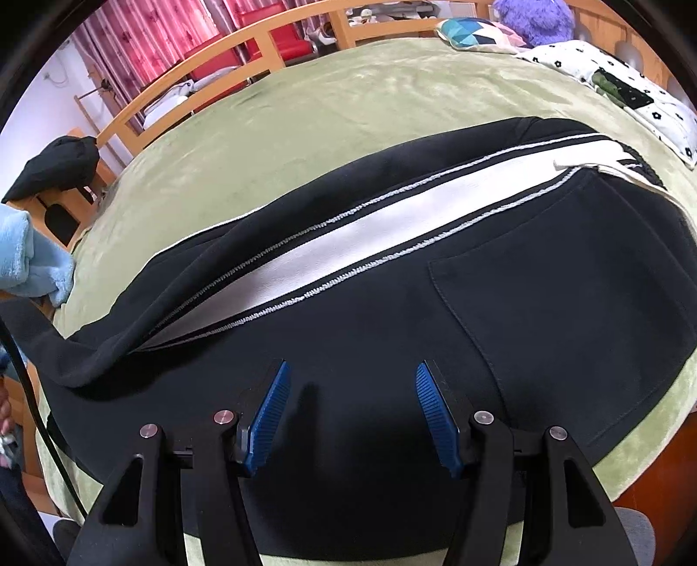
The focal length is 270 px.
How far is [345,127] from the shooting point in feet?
1.07

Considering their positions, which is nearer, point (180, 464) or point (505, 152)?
point (180, 464)

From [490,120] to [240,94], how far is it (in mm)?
799

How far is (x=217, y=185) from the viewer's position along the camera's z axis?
342 millimetres

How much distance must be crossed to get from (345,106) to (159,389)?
0.47 meters

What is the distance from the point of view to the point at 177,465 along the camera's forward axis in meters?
0.06

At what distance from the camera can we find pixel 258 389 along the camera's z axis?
91mm

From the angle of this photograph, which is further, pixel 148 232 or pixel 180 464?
pixel 148 232

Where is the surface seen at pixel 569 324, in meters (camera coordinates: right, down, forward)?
(0.125, 0.015, 0.118)

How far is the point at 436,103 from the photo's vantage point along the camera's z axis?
319mm

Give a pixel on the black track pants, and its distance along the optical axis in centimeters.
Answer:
[349, 331], 15.2 centimeters

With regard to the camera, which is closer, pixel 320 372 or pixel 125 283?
pixel 320 372

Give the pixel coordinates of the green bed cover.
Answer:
(349, 100)

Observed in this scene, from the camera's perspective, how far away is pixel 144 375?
171 millimetres

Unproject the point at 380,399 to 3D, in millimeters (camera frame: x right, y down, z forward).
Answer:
(14, 53, 131)

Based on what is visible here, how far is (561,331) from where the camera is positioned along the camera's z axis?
11.8cm

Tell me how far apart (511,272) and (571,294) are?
0.143ft

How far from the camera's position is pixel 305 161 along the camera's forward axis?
0.30 meters

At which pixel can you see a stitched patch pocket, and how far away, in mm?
(562, 314), 122 mm

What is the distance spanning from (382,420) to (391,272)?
86 mm
